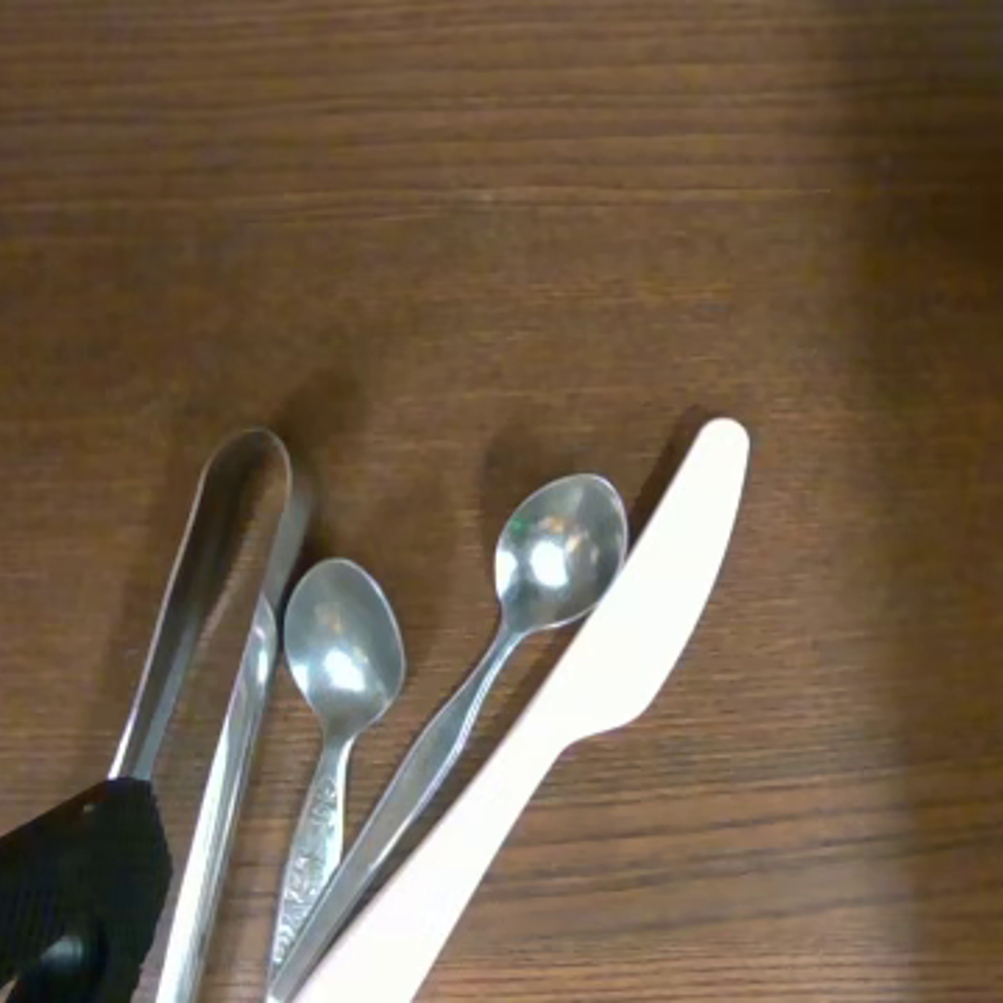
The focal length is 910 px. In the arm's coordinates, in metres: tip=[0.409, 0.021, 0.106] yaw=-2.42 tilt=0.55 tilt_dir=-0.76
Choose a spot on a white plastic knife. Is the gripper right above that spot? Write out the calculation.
White plastic knife: pixel (611, 656)
Where the gripper would land: (616, 698)
Offset right in the image ≈ -0.001 m
Offset up in the image ≈ 0.010 m
Image right, in the arm's axes = (cos(yaw), sin(yaw)) = (cos(-2.42), sin(-2.42)) = (-0.751, -0.661)
Image up, in the arm's axes = (-sin(yaw), cos(yaw)) = (0.661, -0.751)
Move = offset right × image right + offset up × image up = -0.001 × (-0.751, -0.661) + 0.010 × (0.661, -0.751) = (0.007, -0.007) m
Target = tip + move = (0.409, 0.021) + (0.007, -0.007) = (0.416, 0.014) m
Distance to move = √(0.007² + (-0.007)²) = 0.010 m
Lined up (within 0.02 m)? 0.010 < 0.02, so yes
